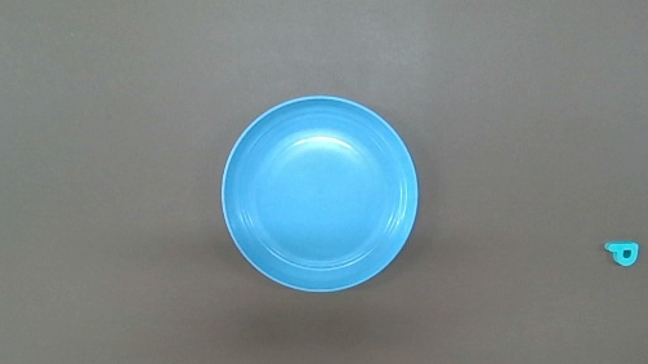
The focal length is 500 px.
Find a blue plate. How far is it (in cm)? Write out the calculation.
Pixel: (320, 187)
Opposite edges: (222, 194), (416, 194)
Apparent span = 416 − 222 = 194 px
Real span ≈ 19.7 cm
Depth = focal length × real span ÷ apparent span = 500 × 19.7 ÷ 194 = 50.8 cm
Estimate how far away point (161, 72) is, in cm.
50.4
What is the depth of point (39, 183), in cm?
53.2
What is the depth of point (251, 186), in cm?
51.8
